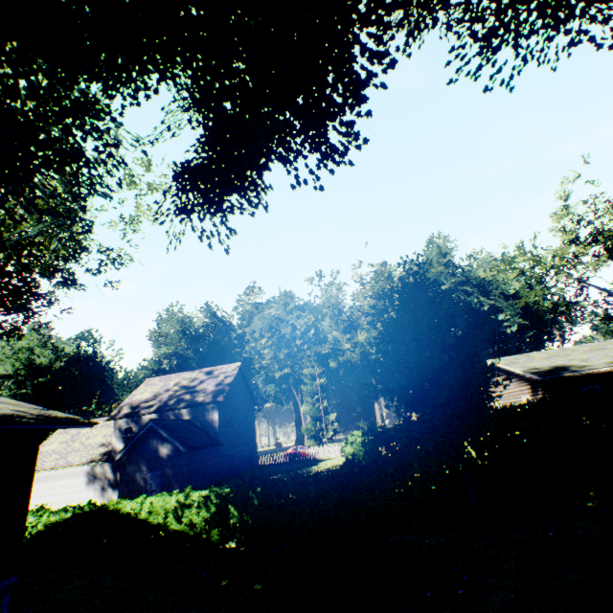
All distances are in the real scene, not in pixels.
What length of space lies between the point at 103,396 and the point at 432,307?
84.7 meters

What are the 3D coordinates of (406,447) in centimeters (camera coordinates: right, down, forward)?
(366, 517, 1122)

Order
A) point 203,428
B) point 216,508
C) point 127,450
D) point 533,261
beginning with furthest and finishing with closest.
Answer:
point 533,261 > point 203,428 > point 127,450 > point 216,508

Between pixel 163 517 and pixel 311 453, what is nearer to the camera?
pixel 163 517

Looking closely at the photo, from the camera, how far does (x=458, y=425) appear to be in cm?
944

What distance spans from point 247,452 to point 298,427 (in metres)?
43.6

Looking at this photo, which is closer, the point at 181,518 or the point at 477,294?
the point at 181,518

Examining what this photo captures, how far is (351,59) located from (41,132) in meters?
8.88

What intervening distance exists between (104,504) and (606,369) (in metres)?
28.1

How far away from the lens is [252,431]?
34.6 m

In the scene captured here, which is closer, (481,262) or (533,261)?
(533,261)

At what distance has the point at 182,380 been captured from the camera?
107ft

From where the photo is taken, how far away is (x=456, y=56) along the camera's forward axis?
31.8ft

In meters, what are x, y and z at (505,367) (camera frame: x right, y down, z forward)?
(14.74, 4.51, 22.73)

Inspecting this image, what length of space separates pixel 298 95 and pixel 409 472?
13.0 meters

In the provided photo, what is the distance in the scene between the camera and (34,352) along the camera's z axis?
6359 centimetres

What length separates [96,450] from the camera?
94.5ft

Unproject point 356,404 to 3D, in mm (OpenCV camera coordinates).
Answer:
(12366, 24144, 75375)

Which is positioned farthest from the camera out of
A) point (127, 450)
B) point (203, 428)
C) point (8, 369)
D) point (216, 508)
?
point (8, 369)

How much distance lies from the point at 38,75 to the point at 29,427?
1052cm

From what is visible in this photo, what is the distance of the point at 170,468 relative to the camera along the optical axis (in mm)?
21375

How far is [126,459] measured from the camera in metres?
22.1

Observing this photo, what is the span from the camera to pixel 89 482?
27016mm
